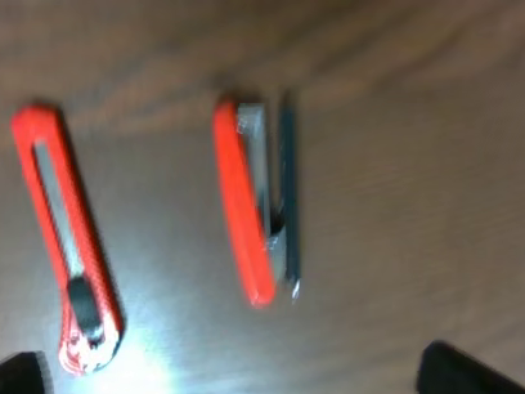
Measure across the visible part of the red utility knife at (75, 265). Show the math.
True span ≈ 14.9 cm
Endpoints: (43, 106), (96, 367)
Span in pixels = √((96 − 43)² + (367 − 106)²) = 266 px
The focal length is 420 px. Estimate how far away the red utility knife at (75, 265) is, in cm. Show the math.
Depth = focal length × true span ÷ span in pixels = 420 × 14.9 ÷ 266 = 23.5 cm
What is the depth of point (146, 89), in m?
0.218
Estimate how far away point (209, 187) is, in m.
0.229
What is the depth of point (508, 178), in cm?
23.1
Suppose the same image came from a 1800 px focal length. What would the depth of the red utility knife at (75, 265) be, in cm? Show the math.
Depth = focal length × true span ÷ span in pixels = 1800 × 14.9 ÷ 266 = 100.8 cm
